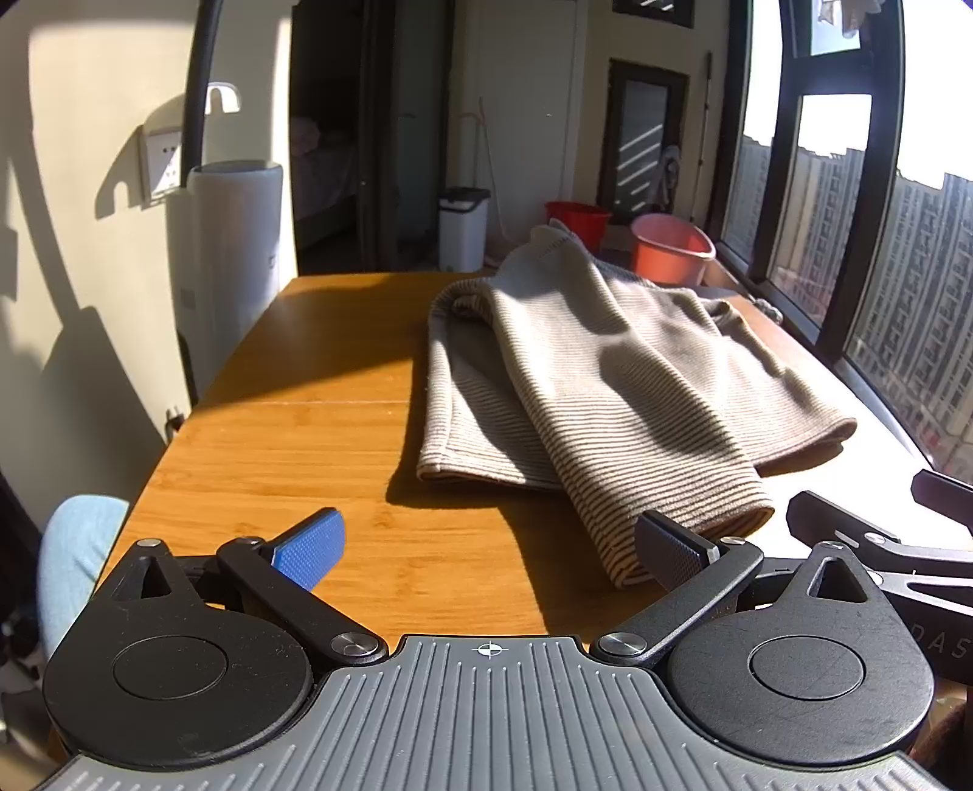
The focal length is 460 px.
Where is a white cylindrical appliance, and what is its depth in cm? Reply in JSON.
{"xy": [235, 256], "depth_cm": 46.9}
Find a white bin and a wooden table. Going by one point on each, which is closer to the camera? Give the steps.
White bin: pixel (463, 229), depth ≈ 203.3 cm
Wooden table: pixel (292, 426), depth ≈ 28.9 cm
Comparison: 28.9 < 203.3
Answer: wooden table
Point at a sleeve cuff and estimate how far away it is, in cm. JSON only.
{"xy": [610, 517], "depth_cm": 19.8}
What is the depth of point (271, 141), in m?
0.775
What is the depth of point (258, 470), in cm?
25.3
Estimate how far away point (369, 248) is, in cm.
179.8
